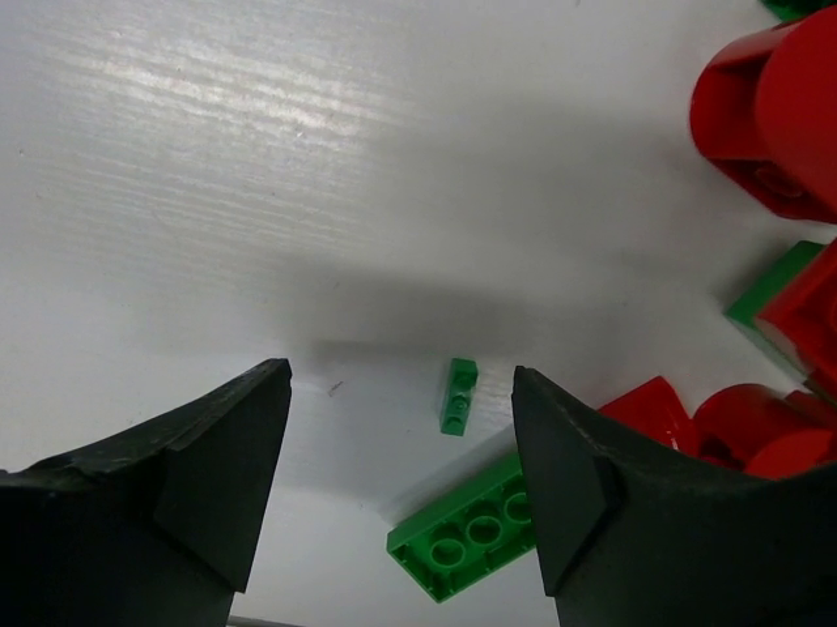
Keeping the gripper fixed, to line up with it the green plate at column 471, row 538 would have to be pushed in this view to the left.
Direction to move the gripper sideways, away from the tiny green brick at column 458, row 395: left.
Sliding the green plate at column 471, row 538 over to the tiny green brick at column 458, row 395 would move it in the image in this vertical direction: up.
